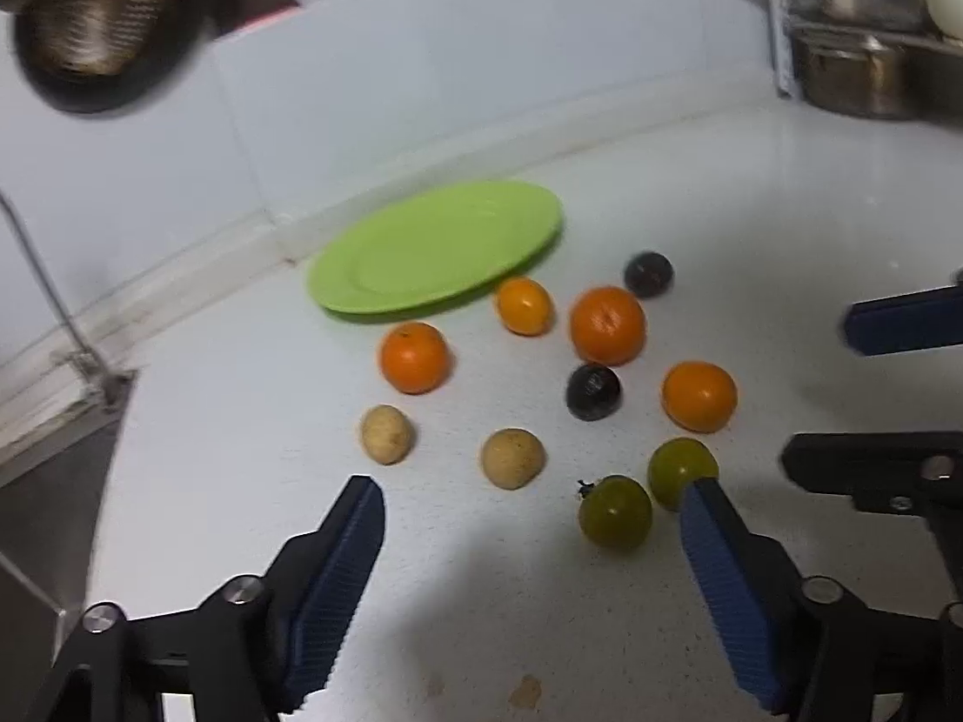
Of the two, the green fruit near x=617, y=511 and the green plate, which is closest to the camera? Format: JSON
=> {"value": "green fruit"}
Quick check: the green fruit near x=617, y=511 wider than 0.05 m? Format: JSON
=> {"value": false}
